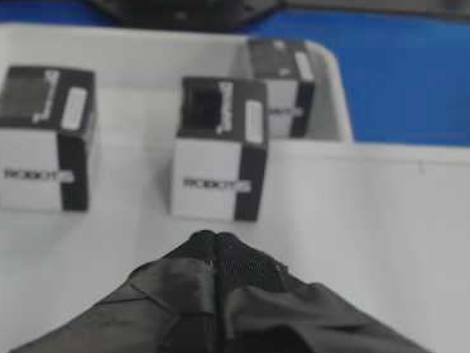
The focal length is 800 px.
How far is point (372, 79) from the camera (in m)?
0.684
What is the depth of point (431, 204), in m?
0.474
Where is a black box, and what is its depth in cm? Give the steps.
Position in the image: (222, 136)
Edge pixels: (214, 218), (227, 78)
Size in pixels = sqrt((227 - 214)^2 + (218 - 78)^2) = 141 px
Physical size ≈ 7.7 cm
Distance from the camera = focal length * physical size / size in pixels = 800 * 7.7 / 141 = 43.7 cm
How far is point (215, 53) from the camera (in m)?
0.650
